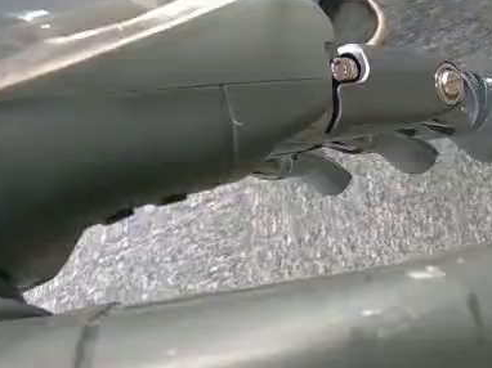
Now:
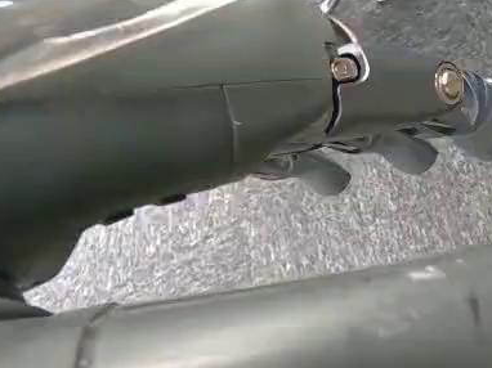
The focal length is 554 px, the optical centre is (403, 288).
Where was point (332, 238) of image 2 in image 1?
[337, 216]
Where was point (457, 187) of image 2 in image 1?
[467, 181]
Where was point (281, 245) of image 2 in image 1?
[284, 216]
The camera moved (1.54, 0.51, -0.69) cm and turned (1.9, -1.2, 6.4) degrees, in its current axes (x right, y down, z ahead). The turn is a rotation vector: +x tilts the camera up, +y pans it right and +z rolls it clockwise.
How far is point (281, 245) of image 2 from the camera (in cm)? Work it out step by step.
Same point in image 1: (284, 216)
Lens distortion: small
With the camera's turn undone = (284, 216) rotated by (-1.9, 1.2, -6.4) degrees = (290, 248)
Parallax in x = 290 - 281 = 9 px, too small to triangulate
Depth ~ 80.8 cm
